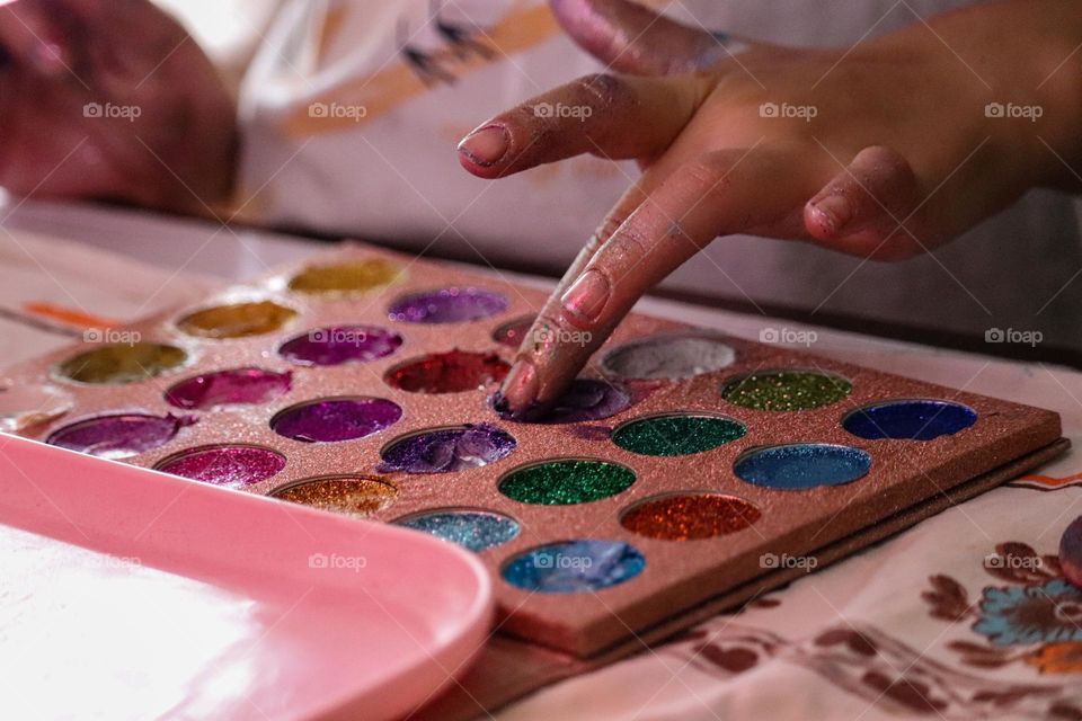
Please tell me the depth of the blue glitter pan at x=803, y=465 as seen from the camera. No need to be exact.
roughly 38 cm
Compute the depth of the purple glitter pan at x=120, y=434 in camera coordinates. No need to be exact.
roughly 42 cm
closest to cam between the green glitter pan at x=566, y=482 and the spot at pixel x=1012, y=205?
the green glitter pan at x=566, y=482
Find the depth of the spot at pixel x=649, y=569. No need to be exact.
roughly 34 cm
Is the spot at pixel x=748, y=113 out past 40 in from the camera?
no
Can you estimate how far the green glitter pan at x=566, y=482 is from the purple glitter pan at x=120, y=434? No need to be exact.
roughly 10 cm
